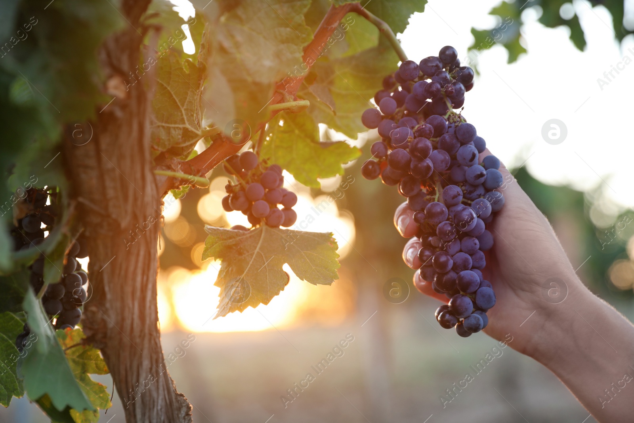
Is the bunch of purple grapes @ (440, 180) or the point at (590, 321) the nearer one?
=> bunch of purple grapes @ (440, 180)
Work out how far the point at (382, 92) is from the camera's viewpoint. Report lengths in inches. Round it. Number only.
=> 17
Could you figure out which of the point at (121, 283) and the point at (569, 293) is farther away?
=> point at (569, 293)
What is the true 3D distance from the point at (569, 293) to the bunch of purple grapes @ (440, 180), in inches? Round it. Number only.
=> 7
